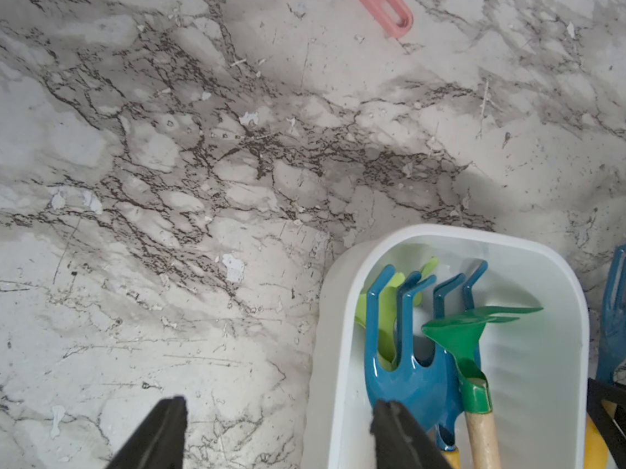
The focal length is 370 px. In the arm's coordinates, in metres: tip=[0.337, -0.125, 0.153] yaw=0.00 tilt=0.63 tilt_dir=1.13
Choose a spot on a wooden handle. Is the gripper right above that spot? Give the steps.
Wooden handle: pixel (481, 421)
Where the gripper would land: (209, 316)
Error right in the image ≈ 0.163 m
Error up in the image ≈ -0.062 m
Image right, in the arm's axes = (cos(yaw), sin(yaw)) = (cos(0.00), sin(0.00)) = (1.000, 0.000)
Image up, in the arm's axes = (-sin(yaw), cos(yaw)) = (0.000, 1.000)
Move = error right × image right + error up × image up = 0.163 × (1.000, 0.000) + (-0.062) × (0.000, 1.000) = (0.163, -0.062) m
Target = tip + move = (0.337, -0.125) + (0.163, -0.062) = (0.500, -0.187) m
Distance to move = √(0.163² + (-0.062)²) = 0.174 m
Lined up (within 0.02 m)? 0.174 ≥ 0.02, so no
